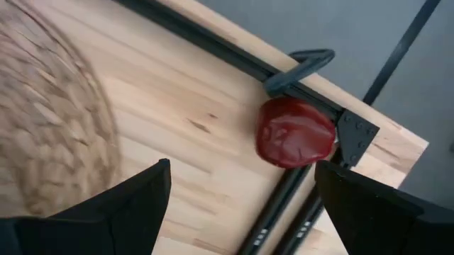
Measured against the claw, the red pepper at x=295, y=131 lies right.
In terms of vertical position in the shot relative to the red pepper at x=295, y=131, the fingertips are further down.
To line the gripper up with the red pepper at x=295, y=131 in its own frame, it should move 6.1 cm to the right and 3.0 cm down.
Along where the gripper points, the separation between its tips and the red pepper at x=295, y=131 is 12.5 cm.
